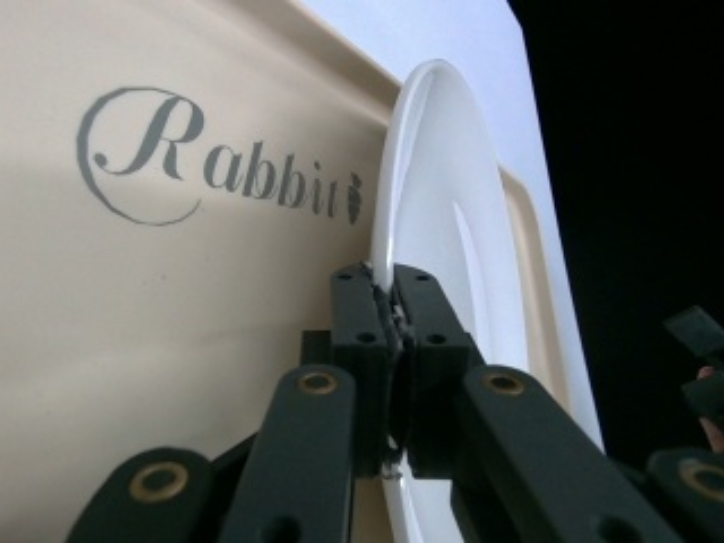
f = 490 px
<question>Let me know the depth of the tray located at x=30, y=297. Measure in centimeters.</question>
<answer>7.7 cm.</answer>
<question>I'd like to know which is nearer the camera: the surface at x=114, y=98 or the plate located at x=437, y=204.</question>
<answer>The surface at x=114, y=98 is the nearer one.</answer>
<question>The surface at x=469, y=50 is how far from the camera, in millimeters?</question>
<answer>It's roughly 357 mm from the lens.</answer>
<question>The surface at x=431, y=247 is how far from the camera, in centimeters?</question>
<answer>About 21.7 cm from the camera.</answer>
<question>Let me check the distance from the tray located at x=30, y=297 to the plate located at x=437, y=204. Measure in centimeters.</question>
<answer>About 17.5 cm.</answer>
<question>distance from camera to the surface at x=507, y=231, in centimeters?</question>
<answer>25.8 cm from the camera.</answer>
